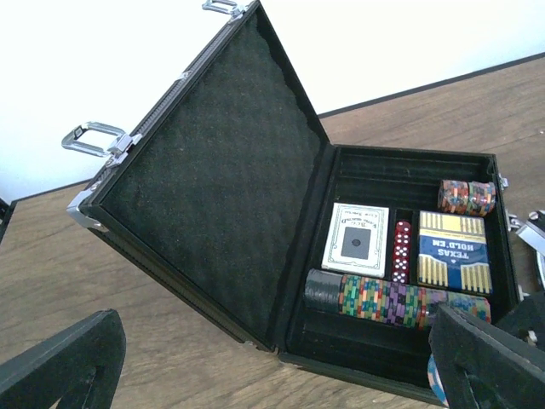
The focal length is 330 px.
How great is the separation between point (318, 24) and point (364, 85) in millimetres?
142

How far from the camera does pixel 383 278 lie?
34.4 centimetres

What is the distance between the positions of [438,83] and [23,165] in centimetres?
71.4

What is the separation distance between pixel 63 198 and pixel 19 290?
16.0 centimetres

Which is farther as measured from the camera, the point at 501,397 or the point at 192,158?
the point at 192,158

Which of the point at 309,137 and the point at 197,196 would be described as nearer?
the point at 197,196

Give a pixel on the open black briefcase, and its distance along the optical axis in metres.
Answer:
(213, 196), 0.282 metres

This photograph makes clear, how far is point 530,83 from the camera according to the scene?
0.54m

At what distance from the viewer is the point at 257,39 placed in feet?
1.16

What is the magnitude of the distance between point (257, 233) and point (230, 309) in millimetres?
82

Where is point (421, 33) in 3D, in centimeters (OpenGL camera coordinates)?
(22.9, 27.5, -52.2)

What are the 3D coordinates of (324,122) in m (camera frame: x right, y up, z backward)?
(0.082, 0.143, -0.561)

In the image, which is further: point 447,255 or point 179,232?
point 447,255

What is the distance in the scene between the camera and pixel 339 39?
50.0 centimetres

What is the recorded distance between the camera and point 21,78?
1.437 feet

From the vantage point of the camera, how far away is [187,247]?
0.809 ft

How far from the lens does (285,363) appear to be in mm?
325

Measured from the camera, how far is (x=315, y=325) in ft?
1.10
